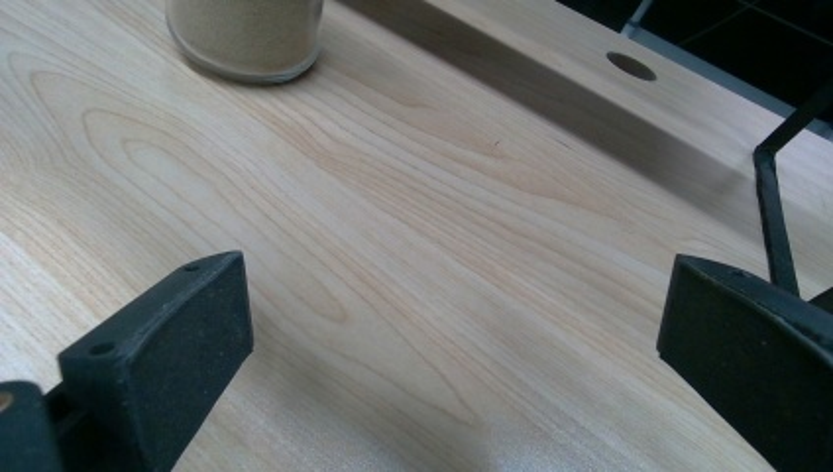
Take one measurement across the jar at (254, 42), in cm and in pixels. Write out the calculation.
Real size ≈ 3.8 cm
Endpoints: (177, 42), (317, 42)
Size in the image = 317 - 177 = 140 px
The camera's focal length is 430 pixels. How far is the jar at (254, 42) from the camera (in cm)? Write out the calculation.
Distance = focal length * real size / size in the image = 430 * 3.8 / 140 = 11.7 cm
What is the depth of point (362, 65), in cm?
14.8
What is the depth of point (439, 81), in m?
0.157
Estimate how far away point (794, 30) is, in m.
0.978
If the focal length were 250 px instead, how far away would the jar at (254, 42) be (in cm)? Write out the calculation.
Distance = focal length * real size / size in the image = 250 * 3.8 / 140 = 6.8 cm
